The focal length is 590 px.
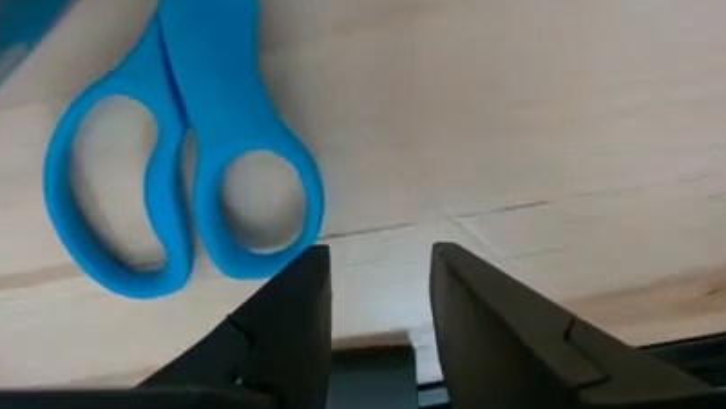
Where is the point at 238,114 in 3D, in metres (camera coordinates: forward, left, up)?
(0.115, 0.025, 0.018)

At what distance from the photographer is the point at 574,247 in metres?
0.145

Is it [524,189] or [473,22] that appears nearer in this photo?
[473,22]

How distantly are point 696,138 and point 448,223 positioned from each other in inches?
2.26

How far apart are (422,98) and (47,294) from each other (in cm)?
10.5

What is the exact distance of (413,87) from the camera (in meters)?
0.122

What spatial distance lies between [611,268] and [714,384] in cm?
4.8

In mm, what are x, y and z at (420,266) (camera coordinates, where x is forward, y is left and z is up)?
(146, -14, -15)

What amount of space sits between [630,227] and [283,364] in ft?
0.356

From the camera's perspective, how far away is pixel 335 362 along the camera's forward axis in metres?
0.157

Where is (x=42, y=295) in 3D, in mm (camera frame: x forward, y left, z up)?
(146, 81, -23)

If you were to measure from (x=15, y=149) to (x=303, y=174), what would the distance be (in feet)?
0.209

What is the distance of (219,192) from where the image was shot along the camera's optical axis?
12.7cm

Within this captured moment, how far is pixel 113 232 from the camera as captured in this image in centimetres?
13.5

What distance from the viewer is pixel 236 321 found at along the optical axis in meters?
0.073

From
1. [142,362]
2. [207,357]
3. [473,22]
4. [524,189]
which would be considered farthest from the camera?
[142,362]

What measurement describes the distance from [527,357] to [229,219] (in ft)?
0.281

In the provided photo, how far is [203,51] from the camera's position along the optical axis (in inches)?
4.22

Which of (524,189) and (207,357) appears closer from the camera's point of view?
(207,357)

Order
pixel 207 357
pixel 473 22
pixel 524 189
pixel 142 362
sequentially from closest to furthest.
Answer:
pixel 207 357 → pixel 473 22 → pixel 524 189 → pixel 142 362

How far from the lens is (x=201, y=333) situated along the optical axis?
15.4cm

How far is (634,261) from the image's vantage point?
5.84 inches

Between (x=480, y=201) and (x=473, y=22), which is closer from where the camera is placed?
(x=473, y=22)
